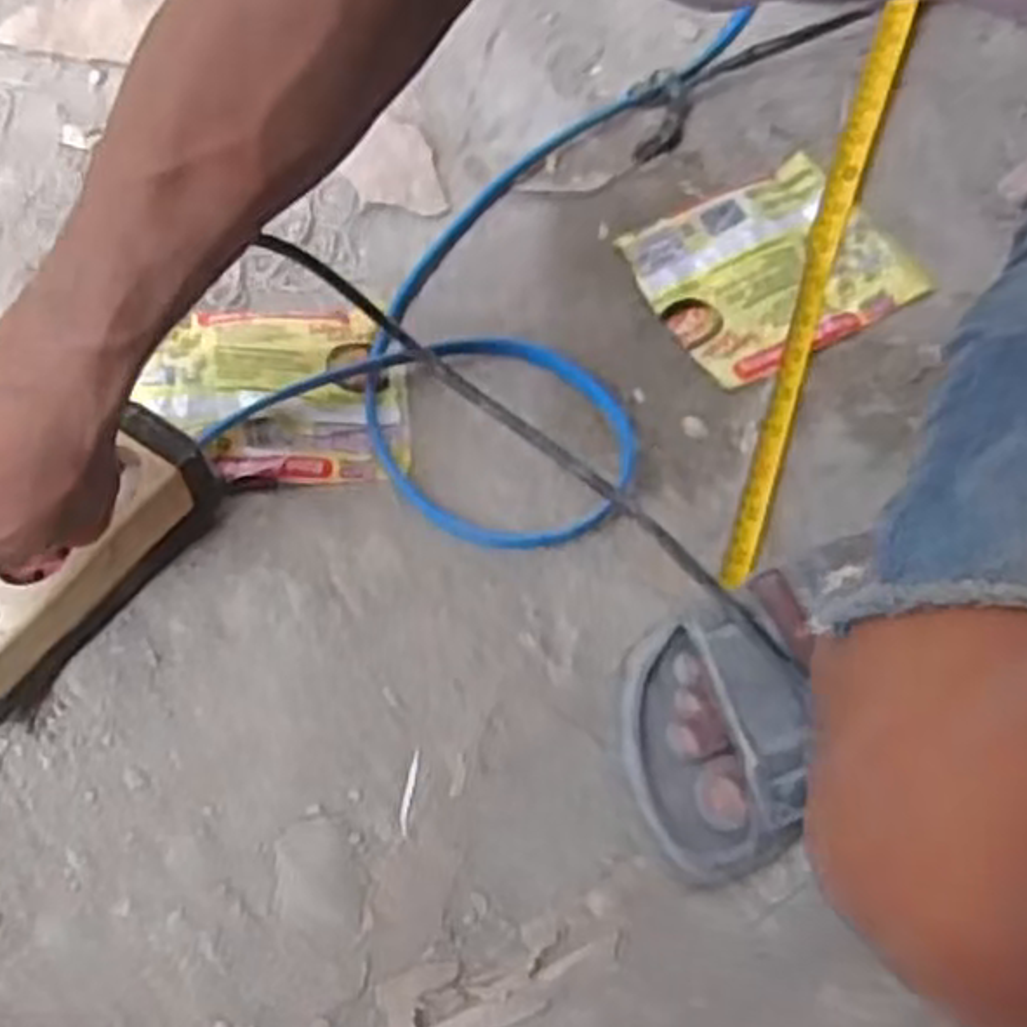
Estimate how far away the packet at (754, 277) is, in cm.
70.1
